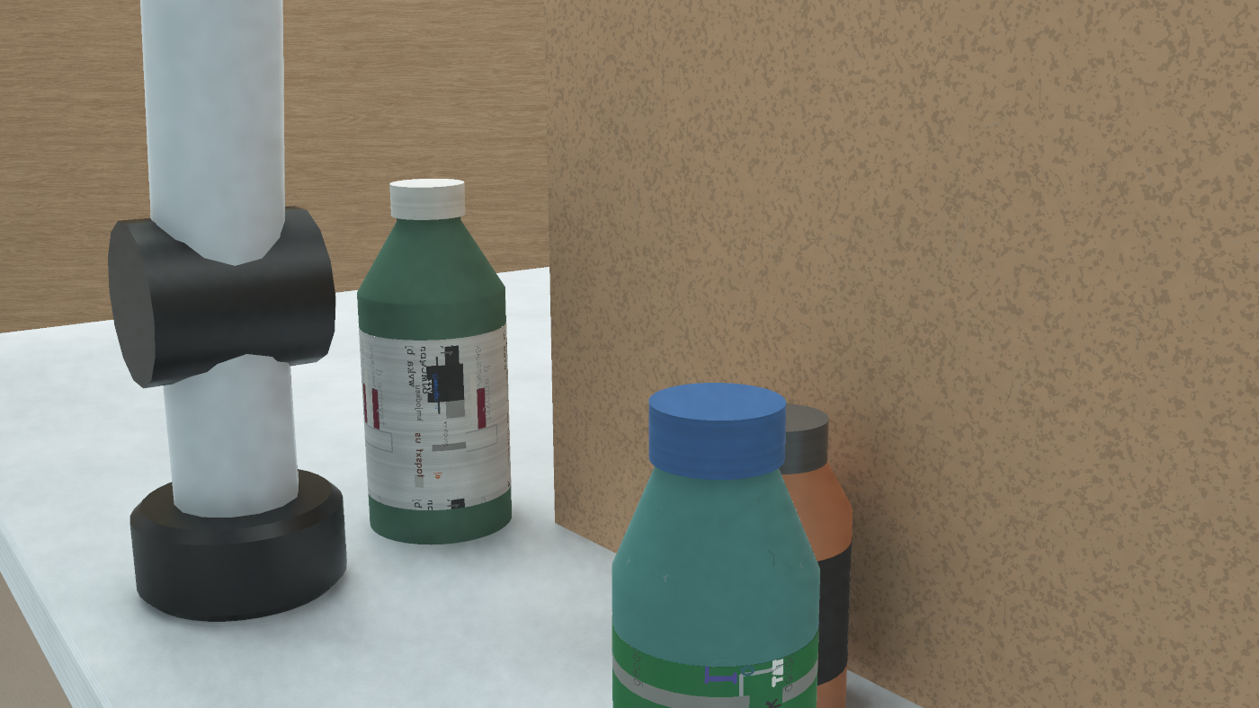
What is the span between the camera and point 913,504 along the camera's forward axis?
16.01 inches

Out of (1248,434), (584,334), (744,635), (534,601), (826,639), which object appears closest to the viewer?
(744,635)

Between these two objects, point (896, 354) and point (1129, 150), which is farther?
point (896, 354)

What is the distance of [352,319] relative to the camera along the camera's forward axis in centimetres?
96.5

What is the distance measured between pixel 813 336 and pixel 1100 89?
12.7cm

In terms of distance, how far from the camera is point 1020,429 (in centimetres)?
37.1

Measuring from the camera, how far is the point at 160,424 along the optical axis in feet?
2.346

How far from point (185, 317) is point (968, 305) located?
256mm

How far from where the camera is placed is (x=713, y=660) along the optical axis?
0.923 ft

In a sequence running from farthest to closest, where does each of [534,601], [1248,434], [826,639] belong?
[534,601] > [826,639] > [1248,434]

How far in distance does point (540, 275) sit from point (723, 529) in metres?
0.857

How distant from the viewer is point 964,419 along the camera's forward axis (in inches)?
15.19

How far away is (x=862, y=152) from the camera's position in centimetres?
40.1

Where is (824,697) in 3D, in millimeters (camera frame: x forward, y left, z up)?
(402, -59, -104)

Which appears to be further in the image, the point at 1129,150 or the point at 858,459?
the point at 858,459

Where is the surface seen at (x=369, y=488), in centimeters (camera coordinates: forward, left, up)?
(56.2, 11.0, -5.7)

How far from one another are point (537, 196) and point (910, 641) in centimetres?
316.0

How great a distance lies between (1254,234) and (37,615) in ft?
1.467

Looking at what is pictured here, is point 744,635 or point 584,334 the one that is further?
point 584,334

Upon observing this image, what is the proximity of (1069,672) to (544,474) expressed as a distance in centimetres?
31.0

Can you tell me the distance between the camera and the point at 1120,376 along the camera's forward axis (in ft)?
1.126

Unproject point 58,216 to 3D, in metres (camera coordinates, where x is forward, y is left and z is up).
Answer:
(3.554, 1.518, 0.365)

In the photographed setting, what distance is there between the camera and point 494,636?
46.6 centimetres
